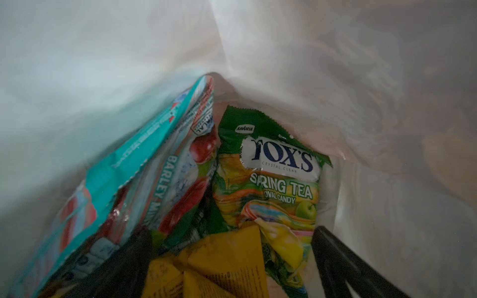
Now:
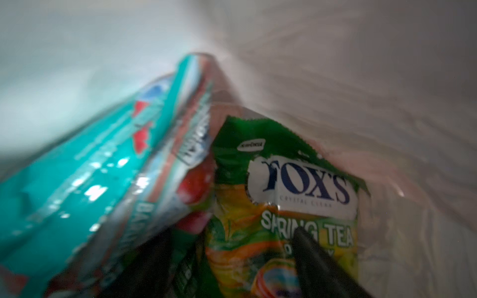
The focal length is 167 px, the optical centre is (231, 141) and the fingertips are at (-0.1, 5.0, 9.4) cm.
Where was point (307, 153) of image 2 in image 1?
[284, 136]
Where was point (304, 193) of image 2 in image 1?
[278, 161]
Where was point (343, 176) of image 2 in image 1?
[310, 154]
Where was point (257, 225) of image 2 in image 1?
[247, 181]
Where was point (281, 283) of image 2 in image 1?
[260, 212]
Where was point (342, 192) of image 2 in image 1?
[307, 163]
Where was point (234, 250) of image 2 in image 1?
[231, 194]
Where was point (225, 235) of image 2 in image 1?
[226, 186]
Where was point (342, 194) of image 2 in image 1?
[306, 165]
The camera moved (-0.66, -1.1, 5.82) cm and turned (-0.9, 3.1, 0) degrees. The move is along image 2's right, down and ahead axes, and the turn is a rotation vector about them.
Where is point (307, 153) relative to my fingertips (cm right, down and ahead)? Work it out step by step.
In image 1: (284, 136)
Lens distortion: small
With the camera's turn undone = (284, 136) rotated by (0.9, -3.1, 0) degrees = (274, 133)
Parallax in x = 274 - 307 = -33 px
Pixels from centre = 274 - 231 = 43 px
Depth = (focal length × move right - pixels from centre × move ahead) / parallax = (167 × (-0.66) - 43 × 5.82) / (-33) = (-110.22 - 250.26) / (-33) = -360.48 / (-33) = 10.9 cm
Right of the camera = (x - centre x) × depth / focal length = (307 - 231) × 10.9 / 167 = 5.0 cm
Down from the camera = (y - centre y) × depth / focal length = (153 - 141) × 10.9 / 167 = 0.8 cm
From the fingertips = (right, down, depth) - fingertips = (5.0, 0.8, 10.9) - (-0.1, 5.0, 9.4) = (5.1, -4.2, 1.5) cm
Between the fingers? no
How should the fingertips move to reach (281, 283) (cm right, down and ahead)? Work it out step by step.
In image 1: (260, 212)
Lens distortion: small
With the camera's turn undone = (260, 212) rotated by (0.9, -3.1, 0) degrees = (251, 208)
Parallax in y = 208 - 283 = -75 px
Pixels from centre = 208 - 141 = 67 px
Depth = (focal length × move down - pixels from centre × move ahead) / parallax = (167 × (-1.1) - 67 × 5.82) / (-75) = (-183.7 - 389.94) / (-75) = -573.64 / (-75) = 7.6 cm
Right of the camera ≈ 2.3 cm
Down from the camera ≈ 6.1 cm
From the fingertips = (right, down, depth) - fingertips = (2.3, 6.1, 7.6) - (-0.1, 5.0, 9.4) = (2.4, 1.1, -1.8) cm
Between the fingers? maybe
